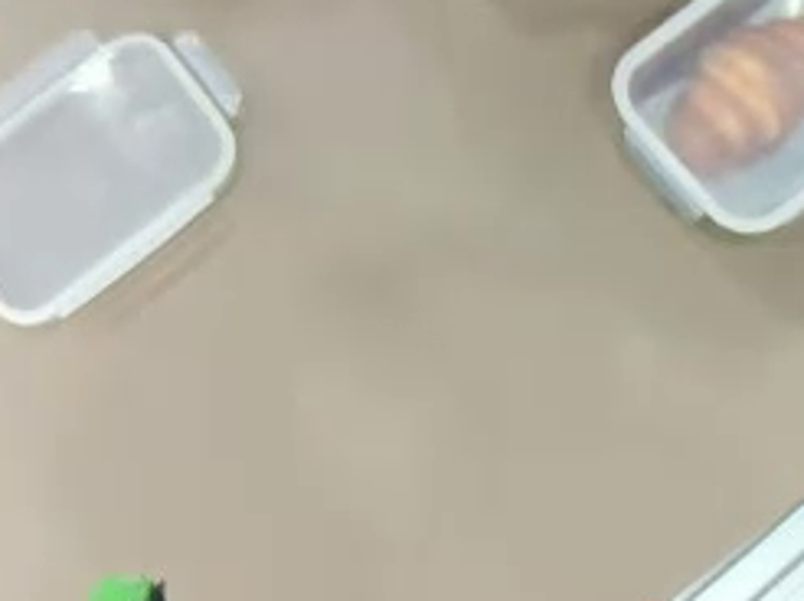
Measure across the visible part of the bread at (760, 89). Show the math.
Physical size ≈ 7.0 cm
Opposite edges: (708, 50), (800, 119)
Apparent size = √((800 − 708)² + (119 − 50)²) = 115 px
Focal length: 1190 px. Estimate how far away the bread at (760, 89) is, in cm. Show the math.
Distance from the camera = focal length × physical size / apparent size = 1190 × 7.0 / 115 = 72.4 cm
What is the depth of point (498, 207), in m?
0.717
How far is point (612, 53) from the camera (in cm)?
73.9
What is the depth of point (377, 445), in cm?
68.4
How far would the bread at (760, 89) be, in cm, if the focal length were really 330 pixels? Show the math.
Distance from the camera = focal length × physical size / apparent size = 330 × 7.0 / 115 = 20.1 cm
